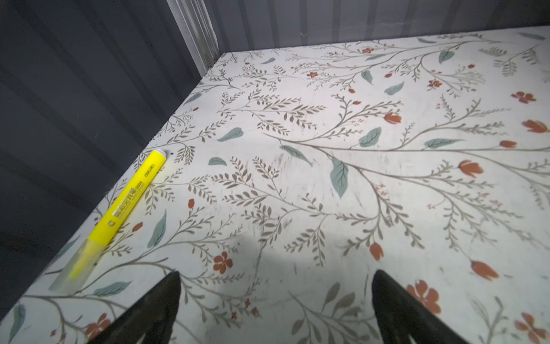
Operator: distance gripper fingertips→the yellow highlighter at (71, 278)? Tell me briefly.
Robot: Roughly 16.9 cm.
